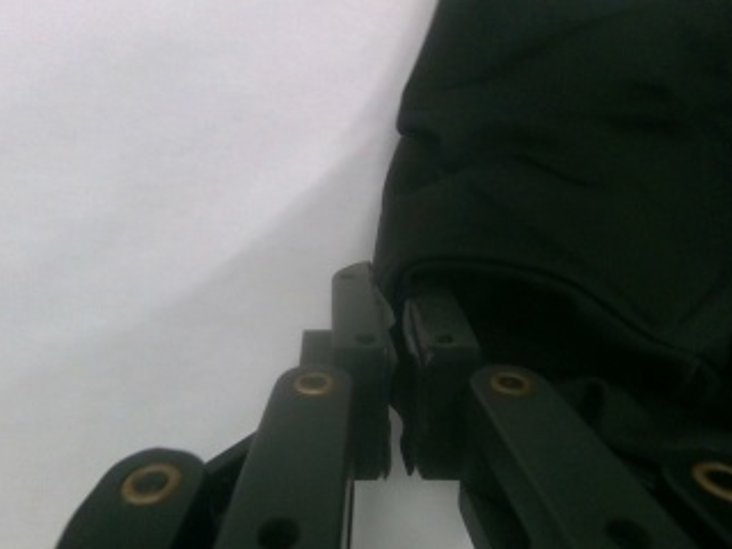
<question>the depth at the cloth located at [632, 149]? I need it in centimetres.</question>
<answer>18.5 centimetres.</answer>
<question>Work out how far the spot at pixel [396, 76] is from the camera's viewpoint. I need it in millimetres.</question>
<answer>161 millimetres.</answer>
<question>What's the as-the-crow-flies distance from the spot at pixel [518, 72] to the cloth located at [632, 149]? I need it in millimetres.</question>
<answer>51 millimetres.</answer>
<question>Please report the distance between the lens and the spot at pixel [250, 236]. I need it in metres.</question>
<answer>0.127 metres.</answer>
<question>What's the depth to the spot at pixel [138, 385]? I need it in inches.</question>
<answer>4.2 inches.</answer>
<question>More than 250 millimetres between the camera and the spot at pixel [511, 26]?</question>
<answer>No.</answer>
